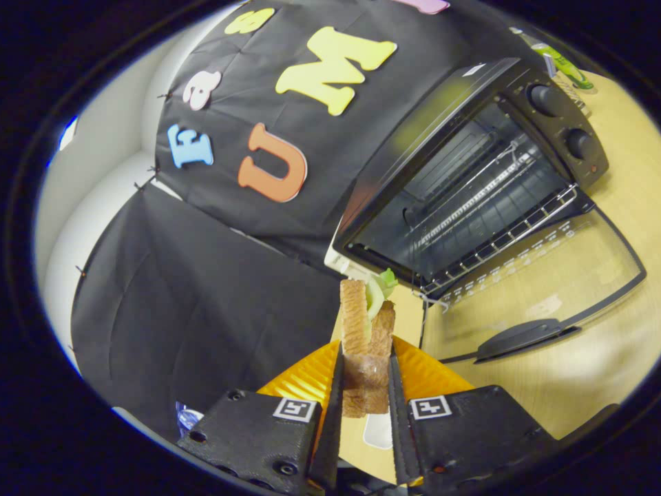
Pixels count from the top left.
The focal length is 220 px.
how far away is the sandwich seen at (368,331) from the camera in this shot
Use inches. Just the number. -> 4.7
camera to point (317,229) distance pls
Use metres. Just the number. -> 0.826
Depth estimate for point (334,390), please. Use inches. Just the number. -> 3.1
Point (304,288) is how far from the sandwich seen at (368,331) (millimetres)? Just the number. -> 847
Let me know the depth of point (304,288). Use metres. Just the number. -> 0.944
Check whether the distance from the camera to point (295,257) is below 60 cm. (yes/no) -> No
